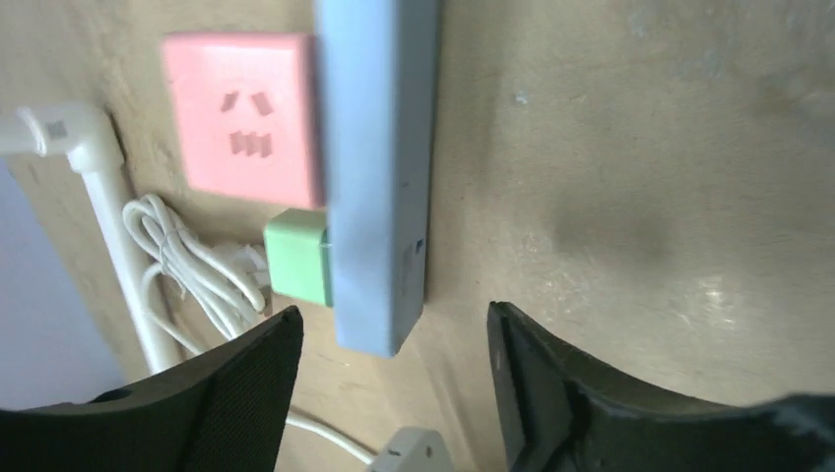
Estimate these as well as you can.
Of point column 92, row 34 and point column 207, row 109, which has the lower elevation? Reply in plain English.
Point column 92, row 34 is lower.
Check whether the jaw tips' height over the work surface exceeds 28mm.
Yes.
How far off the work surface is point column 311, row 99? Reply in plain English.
It's 52mm up.
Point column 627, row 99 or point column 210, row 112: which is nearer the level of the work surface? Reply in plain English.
It's point column 627, row 99.
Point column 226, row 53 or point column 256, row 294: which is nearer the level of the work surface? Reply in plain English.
Point column 256, row 294 is lower.
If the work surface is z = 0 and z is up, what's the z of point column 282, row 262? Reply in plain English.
Its height is 41mm.
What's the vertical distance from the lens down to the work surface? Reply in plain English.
It's 157mm up.
